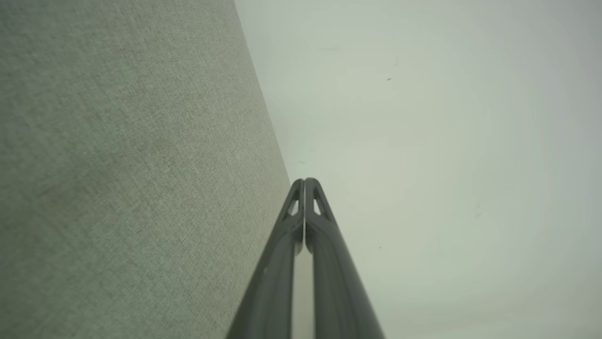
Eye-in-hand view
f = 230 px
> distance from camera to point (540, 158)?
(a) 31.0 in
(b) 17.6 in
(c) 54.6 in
b
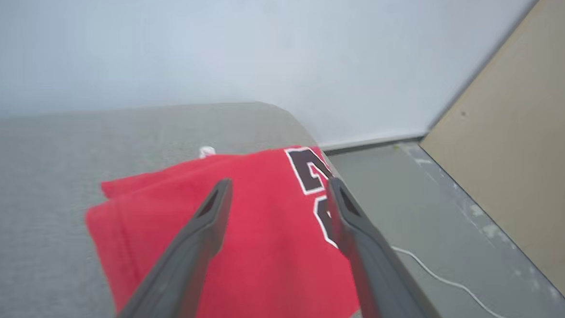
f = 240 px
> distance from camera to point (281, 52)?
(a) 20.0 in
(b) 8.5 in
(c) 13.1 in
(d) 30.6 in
a
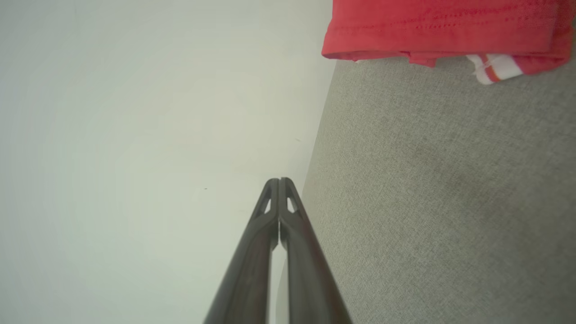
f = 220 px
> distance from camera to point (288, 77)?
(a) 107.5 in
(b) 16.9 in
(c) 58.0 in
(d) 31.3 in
b
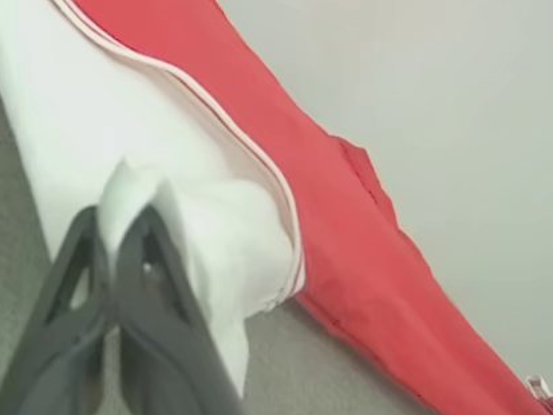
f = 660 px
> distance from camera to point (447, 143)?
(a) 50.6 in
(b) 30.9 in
b
